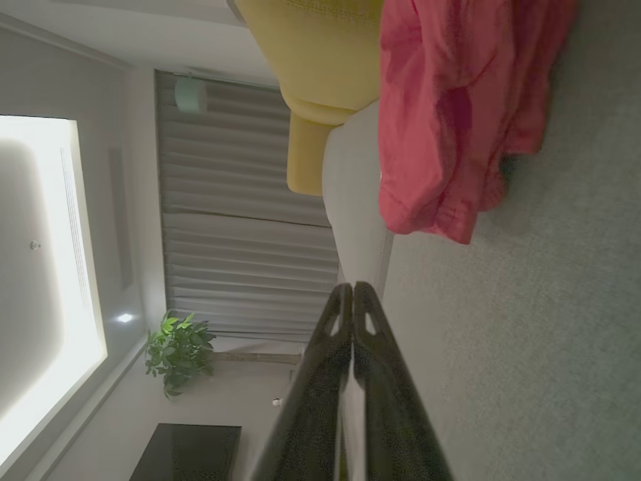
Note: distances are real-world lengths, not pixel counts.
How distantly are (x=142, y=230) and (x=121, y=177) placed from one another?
0.625 m

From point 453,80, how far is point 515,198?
78mm

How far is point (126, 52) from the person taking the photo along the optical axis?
9.186ft

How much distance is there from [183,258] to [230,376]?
4.981 feet

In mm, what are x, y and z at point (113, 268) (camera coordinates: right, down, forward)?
(-2189, 300, 3639)

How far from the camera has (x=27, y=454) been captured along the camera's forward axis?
7.988 ft

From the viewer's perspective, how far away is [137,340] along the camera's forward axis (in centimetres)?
417.7

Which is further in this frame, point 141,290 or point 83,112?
point 141,290

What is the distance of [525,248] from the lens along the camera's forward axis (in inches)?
6.62

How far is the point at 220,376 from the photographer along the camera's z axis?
3.661 m

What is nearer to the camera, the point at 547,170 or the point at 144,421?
the point at 547,170

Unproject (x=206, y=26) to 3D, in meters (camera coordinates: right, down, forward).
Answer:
(-0.569, -1.077, 1.773)

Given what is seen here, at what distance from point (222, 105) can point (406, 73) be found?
3.862 meters

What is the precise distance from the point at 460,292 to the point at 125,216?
4.226m

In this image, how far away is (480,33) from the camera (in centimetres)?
13.6

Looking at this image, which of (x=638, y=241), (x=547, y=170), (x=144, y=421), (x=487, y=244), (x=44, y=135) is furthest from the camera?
(x=144, y=421)

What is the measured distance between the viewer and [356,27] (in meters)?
0.523

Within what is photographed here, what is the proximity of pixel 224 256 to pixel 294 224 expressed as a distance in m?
0.946

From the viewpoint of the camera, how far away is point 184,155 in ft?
12.508

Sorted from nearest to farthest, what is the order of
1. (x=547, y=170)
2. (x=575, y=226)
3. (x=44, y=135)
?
(x=575, y=226), (x=547, y=170), (x=44, y=135)

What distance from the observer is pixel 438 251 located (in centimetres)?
26.8

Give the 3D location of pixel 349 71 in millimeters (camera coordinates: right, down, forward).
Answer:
(64, -366, 736)

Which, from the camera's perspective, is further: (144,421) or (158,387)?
(158,387)
